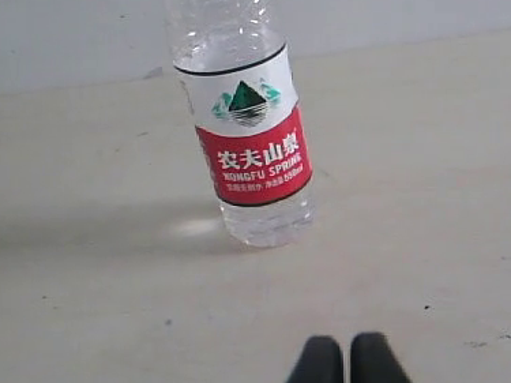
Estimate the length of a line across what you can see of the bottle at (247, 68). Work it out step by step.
Actual size ≈ 6.1 cm
Edge pixels: (182, 83), (288, 60)
Size in pixels = √((288 - 182)² + (83 - 60)²) = 108 px
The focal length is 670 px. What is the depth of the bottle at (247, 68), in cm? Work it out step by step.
Distance from the camera = focal length · actual size / size in pixels = 670 · 6.1 / 108 = 37.8 cm
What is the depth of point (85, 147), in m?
0.59
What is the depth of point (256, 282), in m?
0.41
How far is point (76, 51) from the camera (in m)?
0.69
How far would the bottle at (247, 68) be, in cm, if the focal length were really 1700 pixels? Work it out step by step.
Distance from the camera = focal length · actual size / size in pixels = 1700 · 6.1 / 108 = 96.0 cm
